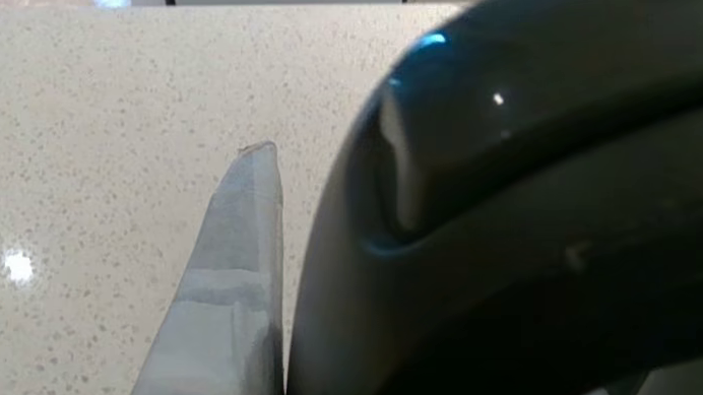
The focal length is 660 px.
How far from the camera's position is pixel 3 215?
365mm

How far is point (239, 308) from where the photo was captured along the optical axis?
0.09 meters

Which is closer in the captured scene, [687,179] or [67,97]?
[687,179]

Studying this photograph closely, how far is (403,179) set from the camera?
0.206 feet

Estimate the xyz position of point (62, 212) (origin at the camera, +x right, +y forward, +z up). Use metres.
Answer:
(-0.168, 0.369, -0.009)

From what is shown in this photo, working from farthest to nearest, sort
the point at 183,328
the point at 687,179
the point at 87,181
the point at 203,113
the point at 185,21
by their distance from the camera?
the point at 185,21
the point at 203,113
the point at 87,181
the point at 183,328
the point at 687,179

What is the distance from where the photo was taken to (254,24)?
0.52 m

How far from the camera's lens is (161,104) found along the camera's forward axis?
0.44 meters

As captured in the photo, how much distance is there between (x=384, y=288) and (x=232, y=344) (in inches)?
1.25

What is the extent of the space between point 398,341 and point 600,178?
22 mm

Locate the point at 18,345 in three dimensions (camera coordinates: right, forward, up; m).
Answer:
(-0.163, 0.307, -0.073)

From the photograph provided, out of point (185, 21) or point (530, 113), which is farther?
point (185, 21)

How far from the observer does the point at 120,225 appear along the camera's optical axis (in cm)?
36.4

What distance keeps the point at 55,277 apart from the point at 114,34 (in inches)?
9.43

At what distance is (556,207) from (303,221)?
32.0 centimetres

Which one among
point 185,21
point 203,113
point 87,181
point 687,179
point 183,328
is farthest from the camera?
point 185,21

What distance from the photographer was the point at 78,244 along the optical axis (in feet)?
1.16

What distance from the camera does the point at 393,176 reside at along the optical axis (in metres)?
0.06

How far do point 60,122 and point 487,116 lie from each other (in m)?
0.42

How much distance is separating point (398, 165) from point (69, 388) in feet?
0.93

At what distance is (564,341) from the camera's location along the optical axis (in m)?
0.06

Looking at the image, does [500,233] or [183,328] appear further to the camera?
[183,328]

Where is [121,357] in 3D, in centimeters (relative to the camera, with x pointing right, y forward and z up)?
(-11.1, 30.7, -7.7)
